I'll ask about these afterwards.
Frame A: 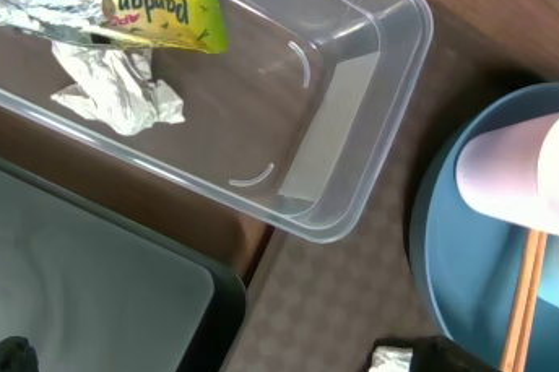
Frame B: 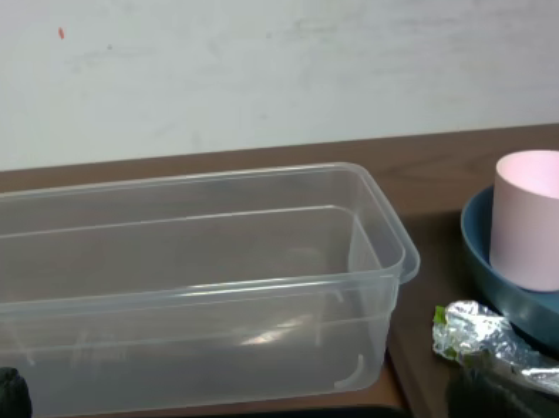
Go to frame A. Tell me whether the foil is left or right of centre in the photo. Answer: left
